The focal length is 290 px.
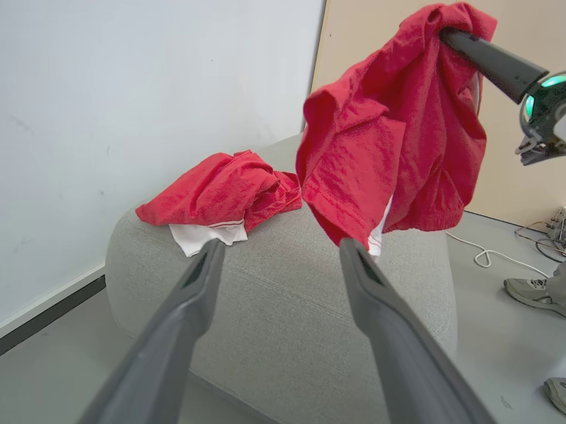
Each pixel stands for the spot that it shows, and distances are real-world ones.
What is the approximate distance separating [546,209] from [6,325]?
207.3 cm

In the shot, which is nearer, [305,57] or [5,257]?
[5,257]

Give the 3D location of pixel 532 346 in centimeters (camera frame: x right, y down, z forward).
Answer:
(69.6, 37.5, 76.7)

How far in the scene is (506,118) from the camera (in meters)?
1.31

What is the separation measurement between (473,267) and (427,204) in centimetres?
106.8

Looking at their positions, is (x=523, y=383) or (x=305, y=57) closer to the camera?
(x=523, y=383)

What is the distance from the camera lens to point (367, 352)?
0.34 m

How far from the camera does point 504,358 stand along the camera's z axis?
72.4cm

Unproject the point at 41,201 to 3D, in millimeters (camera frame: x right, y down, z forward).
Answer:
(-469, -21, 533)

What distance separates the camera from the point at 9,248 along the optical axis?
499 mm

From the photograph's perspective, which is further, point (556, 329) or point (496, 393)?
point (556, 329)

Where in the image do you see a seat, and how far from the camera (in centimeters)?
(280, 318), 36.0 centimeters

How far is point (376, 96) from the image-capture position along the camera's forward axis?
23.9cm

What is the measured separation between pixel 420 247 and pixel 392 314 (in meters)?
0.43

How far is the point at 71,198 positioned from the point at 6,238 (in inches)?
5.37

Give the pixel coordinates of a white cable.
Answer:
[484, 258]

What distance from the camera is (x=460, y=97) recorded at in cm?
22.6

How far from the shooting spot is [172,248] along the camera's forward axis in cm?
41.6

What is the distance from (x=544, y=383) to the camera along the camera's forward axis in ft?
2.10
